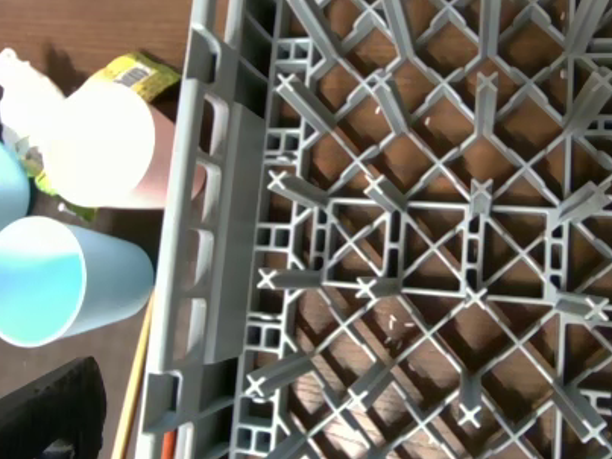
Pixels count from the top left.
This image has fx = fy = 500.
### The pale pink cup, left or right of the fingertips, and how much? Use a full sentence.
The side offset from the fingertips to the pale pink cup works out to 15.3 cm left.

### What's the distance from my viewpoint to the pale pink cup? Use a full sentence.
The pale pink cup lies at roughly 29.4 cm from the camera.

